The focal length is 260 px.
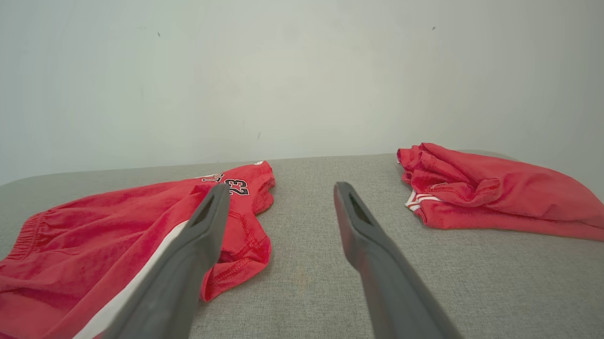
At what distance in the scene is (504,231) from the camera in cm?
27.6

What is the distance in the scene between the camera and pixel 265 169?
424 mm

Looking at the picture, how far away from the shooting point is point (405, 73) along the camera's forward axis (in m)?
0.584

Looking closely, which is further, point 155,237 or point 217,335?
point 155,237

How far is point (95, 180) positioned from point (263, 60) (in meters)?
0.411

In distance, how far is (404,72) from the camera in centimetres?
58.3

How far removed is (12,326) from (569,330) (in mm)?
420

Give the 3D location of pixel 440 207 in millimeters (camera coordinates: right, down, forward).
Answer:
(152, 42, 291)

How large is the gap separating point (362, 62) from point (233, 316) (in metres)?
0.543

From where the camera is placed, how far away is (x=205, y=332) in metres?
0.196

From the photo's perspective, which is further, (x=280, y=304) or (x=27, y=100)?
(x=27, y=100)

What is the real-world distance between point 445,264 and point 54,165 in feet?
3.193

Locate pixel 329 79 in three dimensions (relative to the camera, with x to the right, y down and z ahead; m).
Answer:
(0.059, -0.199, 0.594)

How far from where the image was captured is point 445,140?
636mm

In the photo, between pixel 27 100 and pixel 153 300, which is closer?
pixel 153 300

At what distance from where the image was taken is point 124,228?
27.4 cm

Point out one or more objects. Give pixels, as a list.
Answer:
- shorts [109, 232]

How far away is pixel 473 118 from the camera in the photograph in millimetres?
614
